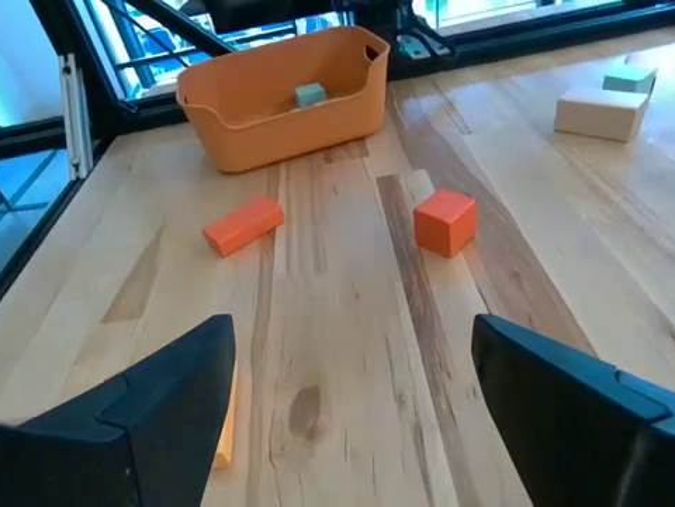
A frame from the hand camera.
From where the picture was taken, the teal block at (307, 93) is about 50.1 centimetres away.
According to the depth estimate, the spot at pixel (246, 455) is 22.5 centimetres from the camera.
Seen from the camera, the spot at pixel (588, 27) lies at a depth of 56.5 centimetres.
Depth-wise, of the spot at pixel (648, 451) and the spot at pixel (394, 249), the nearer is the spot at pixel (648, 451).
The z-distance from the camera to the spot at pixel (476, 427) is 22.0 centimetres.
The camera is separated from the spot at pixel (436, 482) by 20.3 centimetres.
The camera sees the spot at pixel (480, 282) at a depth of 29.1 centimetres.
